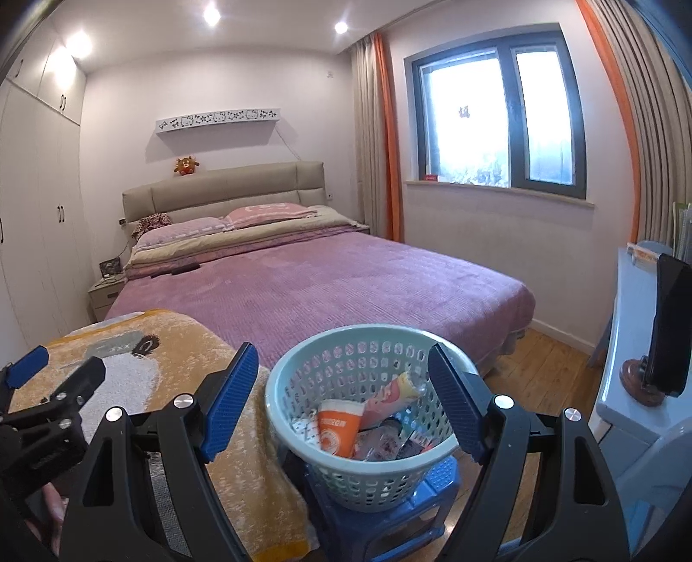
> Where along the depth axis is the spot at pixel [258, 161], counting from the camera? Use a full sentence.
The estimated depth of the spot at pixel [258, 161] from the camera is 2.246 m.
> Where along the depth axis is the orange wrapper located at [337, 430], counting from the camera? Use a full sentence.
The estimated depth of the orange wrapper located at [337, 430] from the camera is 0.340 m.
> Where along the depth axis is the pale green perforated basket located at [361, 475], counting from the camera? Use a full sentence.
The estimated depth of the pale green perforated basket located at [361, 475] from the camera is 0.188 m.
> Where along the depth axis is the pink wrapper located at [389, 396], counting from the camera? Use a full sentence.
The estimated depth of the pink wrapper located at [389, 396] from the camera is 0.389 m.
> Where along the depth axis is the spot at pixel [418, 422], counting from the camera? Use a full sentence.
The estimated depth of the spot at pixel [418, 422] from the camera is 0.419 m.
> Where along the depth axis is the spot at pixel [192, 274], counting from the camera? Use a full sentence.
The estimated depth of the spot at pixel [192, 274] from the camera is 1.283 m.
